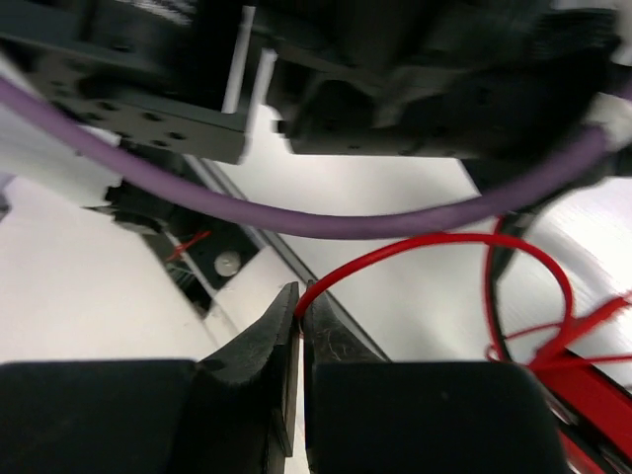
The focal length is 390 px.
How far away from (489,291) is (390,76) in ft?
0.56

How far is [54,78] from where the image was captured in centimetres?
11.4

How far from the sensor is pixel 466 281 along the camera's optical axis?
1.202 feet

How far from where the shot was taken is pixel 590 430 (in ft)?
0.60

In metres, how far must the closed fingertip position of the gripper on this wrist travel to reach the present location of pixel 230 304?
0.31

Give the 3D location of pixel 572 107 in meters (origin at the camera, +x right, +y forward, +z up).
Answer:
(0.101, 0.154, 0.053)

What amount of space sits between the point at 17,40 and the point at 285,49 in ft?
0.23

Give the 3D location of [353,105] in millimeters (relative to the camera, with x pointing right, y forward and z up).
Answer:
(12, 134, 46)

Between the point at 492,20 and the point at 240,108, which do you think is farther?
the point at 240,108

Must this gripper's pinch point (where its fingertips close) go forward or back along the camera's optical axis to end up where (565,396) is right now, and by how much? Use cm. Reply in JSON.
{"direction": "forward", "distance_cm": 3.8}

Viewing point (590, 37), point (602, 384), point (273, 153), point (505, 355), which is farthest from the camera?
point (273, 153)

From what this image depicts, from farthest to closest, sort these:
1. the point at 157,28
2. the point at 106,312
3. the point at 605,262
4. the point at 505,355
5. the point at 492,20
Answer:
the point at 106,312 → the point at 605,262 → the point at 505,355 → the point at 157,28 → the point at 492,20

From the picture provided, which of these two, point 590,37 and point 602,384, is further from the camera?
point 602,384

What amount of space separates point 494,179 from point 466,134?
0.161 feet

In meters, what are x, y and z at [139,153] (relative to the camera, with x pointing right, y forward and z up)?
(-0.156, 0.341, 0.076)

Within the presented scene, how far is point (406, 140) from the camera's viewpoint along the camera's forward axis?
0.512 ft

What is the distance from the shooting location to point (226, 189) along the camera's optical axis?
0.48 m

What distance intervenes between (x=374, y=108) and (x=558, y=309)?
297 mm

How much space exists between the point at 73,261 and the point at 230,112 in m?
0.52

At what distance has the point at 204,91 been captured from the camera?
0.12 m

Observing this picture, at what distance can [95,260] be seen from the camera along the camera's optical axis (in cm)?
52.2

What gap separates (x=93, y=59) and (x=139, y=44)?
0.01 metres

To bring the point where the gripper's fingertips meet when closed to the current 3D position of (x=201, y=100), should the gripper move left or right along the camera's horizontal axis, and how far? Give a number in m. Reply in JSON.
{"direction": "left", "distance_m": 0.031}

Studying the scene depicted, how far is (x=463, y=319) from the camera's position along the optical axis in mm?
360

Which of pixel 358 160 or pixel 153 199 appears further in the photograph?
pixel 358 160

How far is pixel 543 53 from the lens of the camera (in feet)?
0.50

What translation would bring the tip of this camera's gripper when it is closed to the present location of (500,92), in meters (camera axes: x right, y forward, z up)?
(0.078, 0.005, 0.078)
